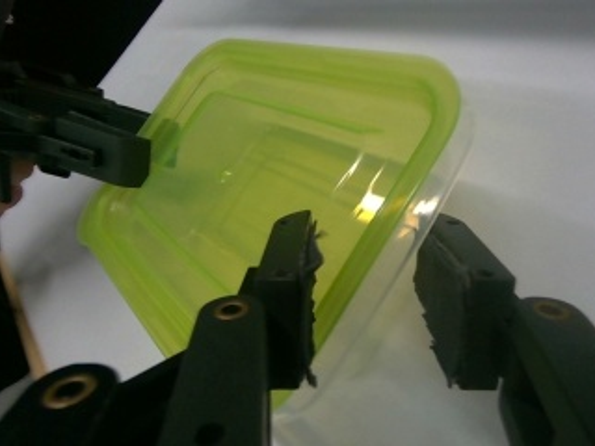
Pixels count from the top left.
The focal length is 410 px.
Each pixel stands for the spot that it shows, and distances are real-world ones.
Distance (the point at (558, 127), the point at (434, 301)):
8.8 centimeters
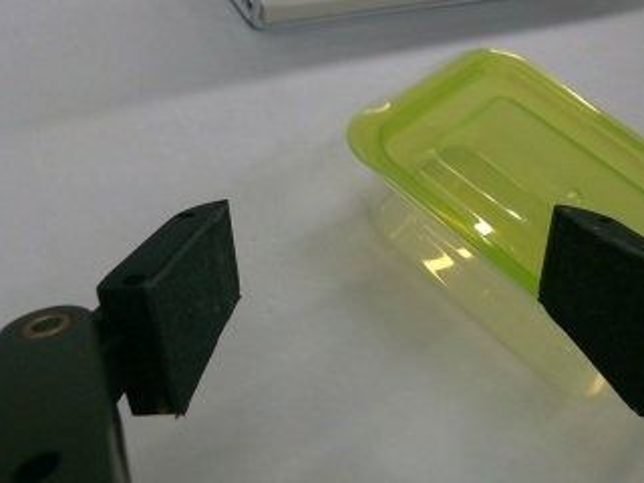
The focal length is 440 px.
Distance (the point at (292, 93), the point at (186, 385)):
18.6 centimeters
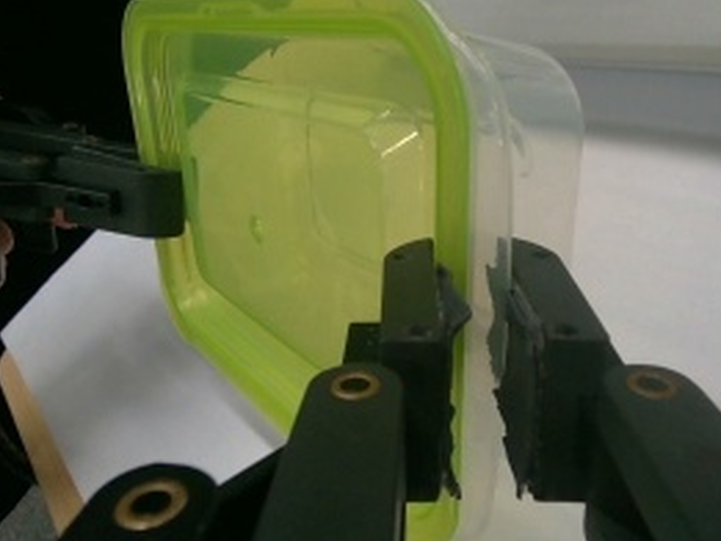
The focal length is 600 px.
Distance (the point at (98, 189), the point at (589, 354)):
19.7 centimeters
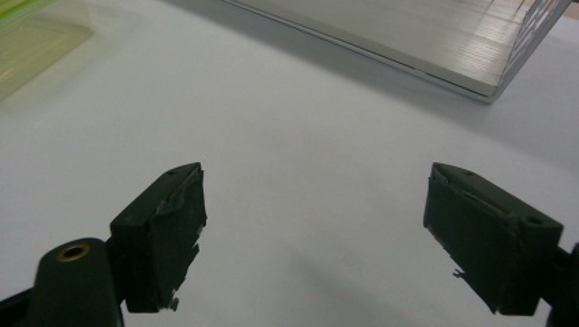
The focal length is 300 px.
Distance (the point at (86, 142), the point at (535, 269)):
23.4 centimeters
